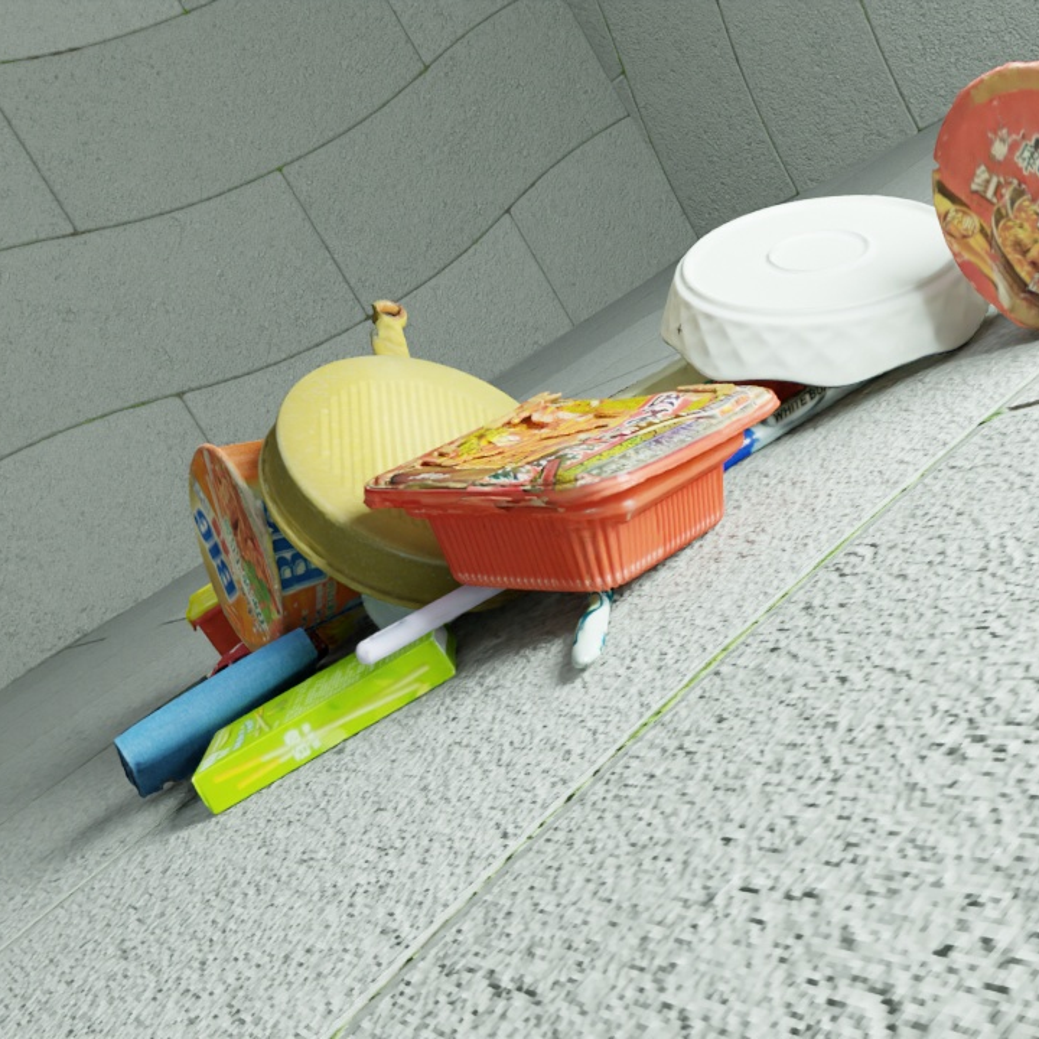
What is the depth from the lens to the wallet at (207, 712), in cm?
83.3
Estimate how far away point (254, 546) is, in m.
0.854
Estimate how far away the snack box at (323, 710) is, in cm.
75.6
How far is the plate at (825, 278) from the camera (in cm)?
83.1
